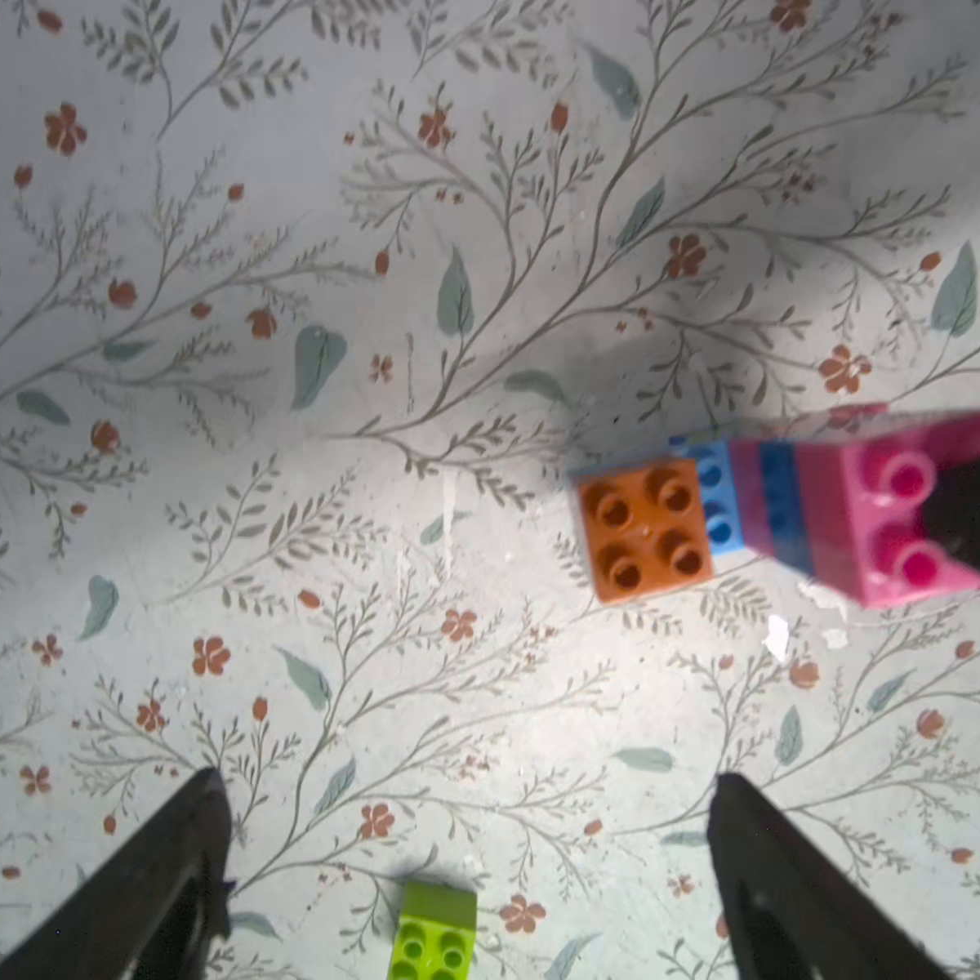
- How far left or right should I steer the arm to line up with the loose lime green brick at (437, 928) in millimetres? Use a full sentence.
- Measured left/right from the fingertips, the loose lime green brick at (437, 928) sits 20 millimetres left.
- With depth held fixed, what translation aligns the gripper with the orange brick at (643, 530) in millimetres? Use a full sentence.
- Along its own axes, the gripper should go toward the orange brick at (643, 530) by 42 millimetres right and 13 millimetres up.
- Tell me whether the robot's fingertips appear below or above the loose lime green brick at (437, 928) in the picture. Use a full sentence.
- The robot's fingertips appear above the loose lime green brick at (437, 928) in the picture.
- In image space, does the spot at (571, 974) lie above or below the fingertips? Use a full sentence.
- In the picture, the spot at (571, 974) is below the fingertips.
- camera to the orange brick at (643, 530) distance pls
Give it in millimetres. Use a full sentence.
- In this image, the depth of the orange brick at (643, 530) is roughly 146 millimetres.
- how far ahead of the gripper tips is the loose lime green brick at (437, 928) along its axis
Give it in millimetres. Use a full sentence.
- Looking down the gripper's axis, the fingertips are behind the loose lime green brick at (437, 928) by 59 millimetres.
